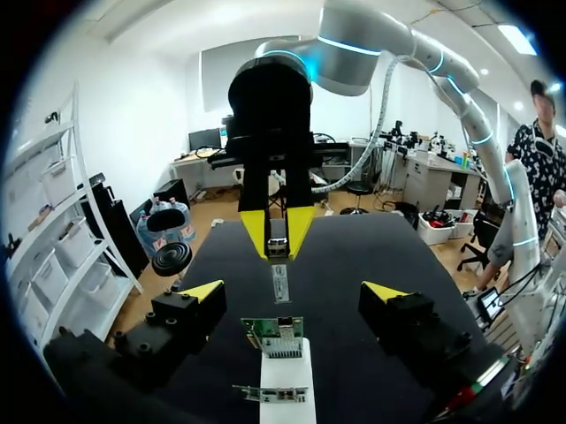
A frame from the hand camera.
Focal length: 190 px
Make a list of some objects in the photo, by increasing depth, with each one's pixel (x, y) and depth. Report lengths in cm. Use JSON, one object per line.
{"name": "green circuit board", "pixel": [281, 337], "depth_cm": 18.3}
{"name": "black office chair", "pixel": [172, 258], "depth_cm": 101.8}
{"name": "white storage bin", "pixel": [430, 235], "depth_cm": 142.5}
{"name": "large water bottle", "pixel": [151, 242], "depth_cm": 148.5}
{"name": "large water bottle", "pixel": [187, 232], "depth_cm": 176.1}
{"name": "black round stool", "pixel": [359, 189], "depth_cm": 184.6}
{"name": "black computer monitor", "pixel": [207, 138], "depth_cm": 268.8}
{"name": "white desk", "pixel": [195, 173], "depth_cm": 296.6}

